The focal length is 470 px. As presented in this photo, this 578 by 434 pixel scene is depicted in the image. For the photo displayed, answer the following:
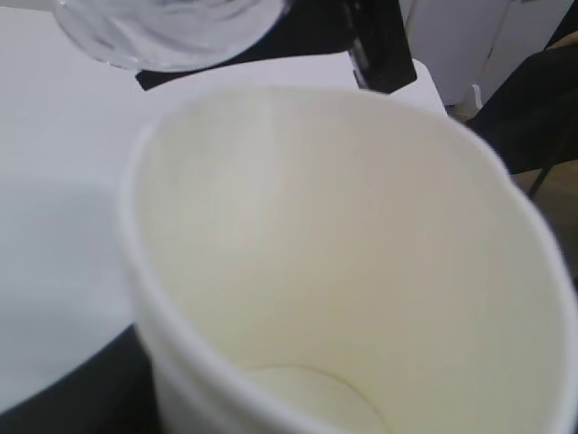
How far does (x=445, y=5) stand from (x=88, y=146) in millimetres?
1087

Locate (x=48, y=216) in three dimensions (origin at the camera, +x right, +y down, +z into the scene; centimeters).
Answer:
(-13.8, 0.0, 27.1)

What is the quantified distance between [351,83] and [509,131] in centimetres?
66.8

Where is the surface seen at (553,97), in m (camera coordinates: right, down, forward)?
(0.507, -0.230, 0.906)

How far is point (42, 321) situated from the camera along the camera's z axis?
21.9 cm

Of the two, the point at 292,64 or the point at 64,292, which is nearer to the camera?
the point at 64,292

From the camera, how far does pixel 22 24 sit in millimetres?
466

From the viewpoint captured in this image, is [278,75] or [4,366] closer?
[4,366]

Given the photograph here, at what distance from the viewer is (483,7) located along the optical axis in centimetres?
116.2

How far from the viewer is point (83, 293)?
0.766 feet

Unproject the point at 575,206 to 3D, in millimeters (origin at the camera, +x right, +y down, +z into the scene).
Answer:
(878, -35, 1461)

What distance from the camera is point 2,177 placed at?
0.957 ft

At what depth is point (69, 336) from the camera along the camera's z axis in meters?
0.215

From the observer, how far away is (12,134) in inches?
12.84

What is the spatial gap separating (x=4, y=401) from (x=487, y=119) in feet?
3.546

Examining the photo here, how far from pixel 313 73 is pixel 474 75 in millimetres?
1005

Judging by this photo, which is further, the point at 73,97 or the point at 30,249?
the point at 73,97

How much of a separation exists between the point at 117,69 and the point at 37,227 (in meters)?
0.208

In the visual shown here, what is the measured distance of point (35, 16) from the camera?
1.589 ft

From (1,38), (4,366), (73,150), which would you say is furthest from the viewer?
(1,38)

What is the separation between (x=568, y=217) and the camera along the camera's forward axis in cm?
141.8

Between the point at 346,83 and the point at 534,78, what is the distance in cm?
68.1

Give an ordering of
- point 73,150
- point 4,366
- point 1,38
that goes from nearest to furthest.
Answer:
point 4,366 → point 73,150 → point 1,38
